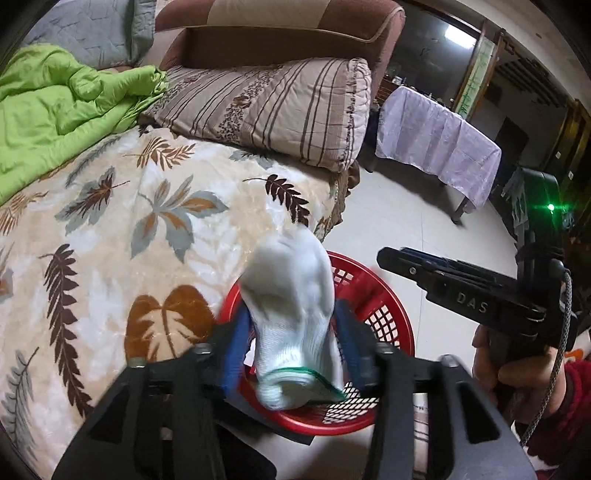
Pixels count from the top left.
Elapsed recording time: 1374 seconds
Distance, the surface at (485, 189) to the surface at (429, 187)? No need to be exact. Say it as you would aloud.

six hundred fifty millimetres

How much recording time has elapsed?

1374 seconds

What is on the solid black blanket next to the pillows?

The bright blanket next to the pillows is green, not black.

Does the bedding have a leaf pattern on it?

Yes, the bedding is printed with leaves in several colours.

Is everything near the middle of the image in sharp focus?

No, the white item held near the middle looks blurred.

